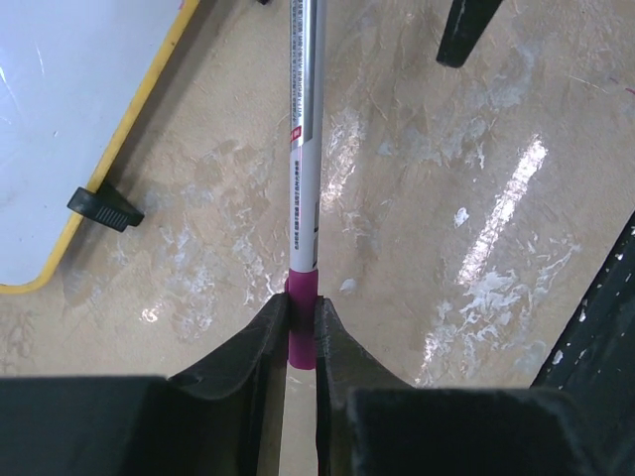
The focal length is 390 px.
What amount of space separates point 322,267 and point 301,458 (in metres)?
0.116

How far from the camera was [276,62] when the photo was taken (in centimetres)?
21.5

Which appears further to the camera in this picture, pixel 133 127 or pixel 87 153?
pixel 133 127

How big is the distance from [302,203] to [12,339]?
261 millimetres

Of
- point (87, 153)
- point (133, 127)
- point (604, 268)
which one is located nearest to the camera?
point (604, 268)

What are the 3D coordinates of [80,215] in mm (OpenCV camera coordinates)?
(-140, -15, 221)

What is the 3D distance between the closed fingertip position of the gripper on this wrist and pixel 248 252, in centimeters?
8.7

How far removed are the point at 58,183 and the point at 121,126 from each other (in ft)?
0.156

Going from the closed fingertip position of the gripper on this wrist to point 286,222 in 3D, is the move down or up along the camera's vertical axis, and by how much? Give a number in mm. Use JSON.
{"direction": "up", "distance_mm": 35}

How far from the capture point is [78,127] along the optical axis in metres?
0.203

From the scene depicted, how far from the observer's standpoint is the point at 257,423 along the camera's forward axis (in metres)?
0.078

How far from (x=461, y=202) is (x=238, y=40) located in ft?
0.505

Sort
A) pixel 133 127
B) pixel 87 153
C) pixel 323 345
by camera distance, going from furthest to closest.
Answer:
pixel 133 127, pixel 87 153, pixel 323 345

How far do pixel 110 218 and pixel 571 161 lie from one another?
24.4 centimetres

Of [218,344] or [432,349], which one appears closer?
[432,349]

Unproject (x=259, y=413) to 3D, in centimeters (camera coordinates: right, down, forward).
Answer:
(-1.3, 3.6, 8.0)

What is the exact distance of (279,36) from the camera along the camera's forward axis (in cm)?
21.4

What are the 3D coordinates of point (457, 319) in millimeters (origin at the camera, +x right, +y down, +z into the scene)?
(71, 42, 205)

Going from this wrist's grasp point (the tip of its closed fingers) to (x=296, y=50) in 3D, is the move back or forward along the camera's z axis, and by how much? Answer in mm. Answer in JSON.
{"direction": "back", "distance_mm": 30}

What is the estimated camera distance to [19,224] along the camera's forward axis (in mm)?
213

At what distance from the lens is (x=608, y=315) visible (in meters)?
0.187

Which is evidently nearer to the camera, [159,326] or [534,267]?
[534,267]

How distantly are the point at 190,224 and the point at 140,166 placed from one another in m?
0.049

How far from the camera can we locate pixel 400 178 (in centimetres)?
20.6

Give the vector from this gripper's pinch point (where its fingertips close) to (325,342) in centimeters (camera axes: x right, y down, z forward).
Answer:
(0.9, 0.3, -4.5)

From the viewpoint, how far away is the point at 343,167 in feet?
0.695

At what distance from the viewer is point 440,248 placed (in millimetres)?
204
